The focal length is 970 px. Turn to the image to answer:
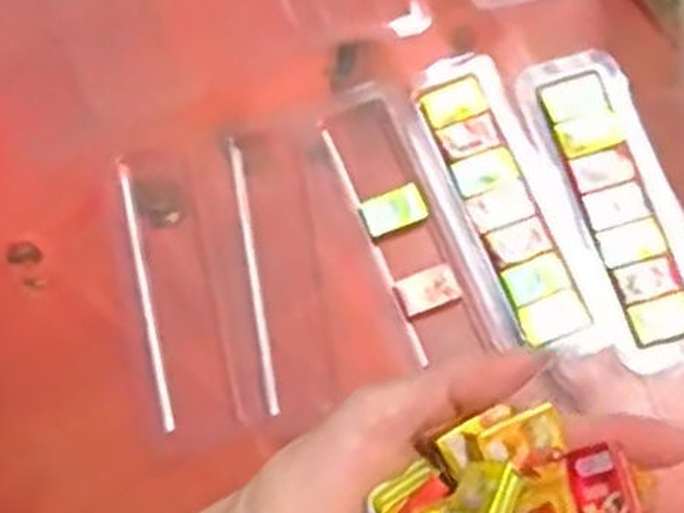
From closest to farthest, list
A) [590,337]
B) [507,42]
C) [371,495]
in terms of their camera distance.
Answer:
[371,495]
[590,337]
[507,42]

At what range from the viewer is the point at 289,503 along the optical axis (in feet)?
0.909

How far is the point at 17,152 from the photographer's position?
42.3 cm

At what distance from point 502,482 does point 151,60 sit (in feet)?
0.874

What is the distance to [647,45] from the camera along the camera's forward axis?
17.15 inches

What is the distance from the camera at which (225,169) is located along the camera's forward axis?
0.421 metres

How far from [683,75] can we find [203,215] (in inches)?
8.53

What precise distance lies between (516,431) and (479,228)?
0.142 metres

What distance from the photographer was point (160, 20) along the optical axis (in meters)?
0.448

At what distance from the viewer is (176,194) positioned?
418 millimetres

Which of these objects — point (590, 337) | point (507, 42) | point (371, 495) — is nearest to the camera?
point (371, 495)

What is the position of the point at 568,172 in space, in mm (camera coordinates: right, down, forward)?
(97, -36, 418)

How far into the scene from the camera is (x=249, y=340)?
1.329 feet

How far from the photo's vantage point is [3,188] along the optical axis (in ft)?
1.367

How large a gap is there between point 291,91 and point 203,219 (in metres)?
0.071

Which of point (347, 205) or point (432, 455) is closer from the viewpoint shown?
point (432, 455)

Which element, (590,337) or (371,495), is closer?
(371,495)

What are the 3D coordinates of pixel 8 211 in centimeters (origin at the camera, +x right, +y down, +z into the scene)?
(-14.5, -2.0, 41.5)

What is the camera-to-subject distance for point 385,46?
17.29 inches

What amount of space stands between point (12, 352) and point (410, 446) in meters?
0.197

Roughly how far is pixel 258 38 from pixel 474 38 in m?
0.099

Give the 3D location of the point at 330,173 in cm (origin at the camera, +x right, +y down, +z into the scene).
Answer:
(-0.5, -3.6, 41.8)

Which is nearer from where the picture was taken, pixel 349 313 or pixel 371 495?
pixel 371 495
